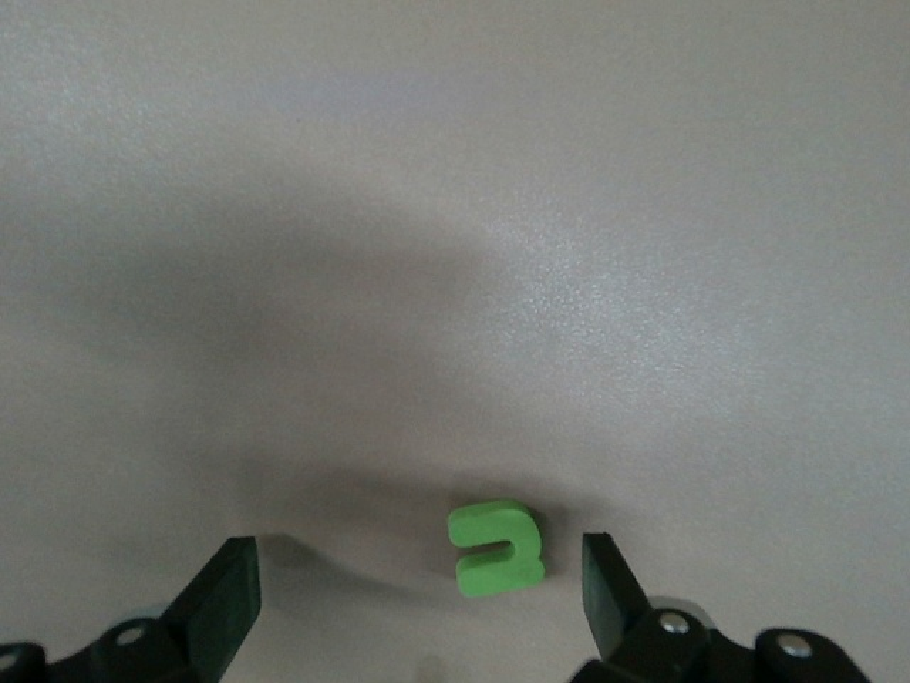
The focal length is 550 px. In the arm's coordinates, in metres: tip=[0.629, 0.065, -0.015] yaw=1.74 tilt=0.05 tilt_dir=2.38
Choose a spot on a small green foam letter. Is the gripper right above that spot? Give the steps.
Small green foam letter: at (491, 572)
Where the gripper would land: (421, 544)
Gap right in the picture: about 0.019 m
Gap up in the picture: about -0.001 m
Picture right, in the arm's axes = (cos(yaw), sin(yaw)) = (cos(1.74), sin(1.74)) = (-0.168, 0.986)
Picture up, in the arm's axes = (-sin(yaw), cos(yaw)) = (-0.986, -0.168)
Move = gap right * picture right + gap up * picture up = 0.019 * (-0.168, 0.986) + (-0.001) * (-0.986, -0.168) = (-0.002, 0.019) m
New position = tip + move = (0.629, 0.065) + (-0.002, 0.019) = (0.627, 0.084) m
Length of the move = sqrt((-0.002)^2 + 0.019^2) = 0.019 m
Lined up (within 0.02 m)? 0.019 < 0.02, so yes
